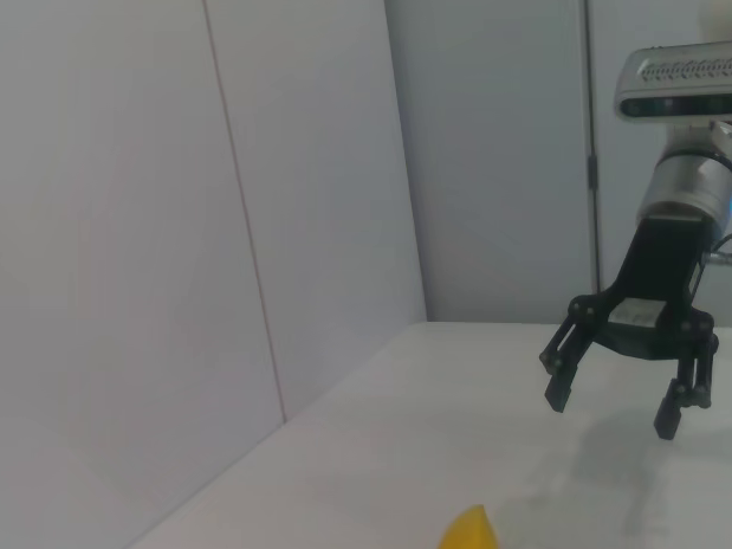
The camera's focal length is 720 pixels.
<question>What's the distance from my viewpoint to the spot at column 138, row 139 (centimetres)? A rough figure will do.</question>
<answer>59 cm, roughly.</answer>
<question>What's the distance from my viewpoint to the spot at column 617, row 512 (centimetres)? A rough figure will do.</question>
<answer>53 cm, roughly.</answer>
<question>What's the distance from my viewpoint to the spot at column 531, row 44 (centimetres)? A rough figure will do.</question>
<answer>94 cm, roughly.</answer>
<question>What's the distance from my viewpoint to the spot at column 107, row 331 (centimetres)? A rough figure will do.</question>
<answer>56 cm, roughly.</answer>
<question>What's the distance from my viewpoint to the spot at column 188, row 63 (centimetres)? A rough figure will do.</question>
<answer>65 cm, roughly.</answer>
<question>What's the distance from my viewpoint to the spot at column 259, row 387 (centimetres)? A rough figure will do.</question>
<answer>73 cm, roughly.</answer>
